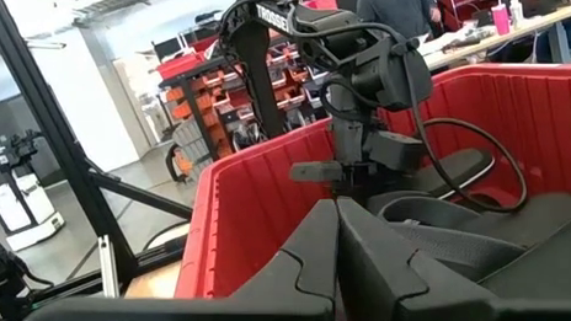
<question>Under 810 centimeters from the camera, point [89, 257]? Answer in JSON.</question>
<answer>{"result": true}</answer>
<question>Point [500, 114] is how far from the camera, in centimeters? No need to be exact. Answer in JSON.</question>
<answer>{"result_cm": 53}</answer>
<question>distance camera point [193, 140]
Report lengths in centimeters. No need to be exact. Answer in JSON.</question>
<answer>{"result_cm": 275}</answer>
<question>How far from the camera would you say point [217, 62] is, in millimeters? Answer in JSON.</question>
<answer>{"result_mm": 2338}</answer>
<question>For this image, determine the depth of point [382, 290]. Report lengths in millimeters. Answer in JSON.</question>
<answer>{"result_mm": 65}</answer>
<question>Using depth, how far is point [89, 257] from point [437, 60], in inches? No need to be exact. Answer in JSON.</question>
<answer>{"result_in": 121}</answer>
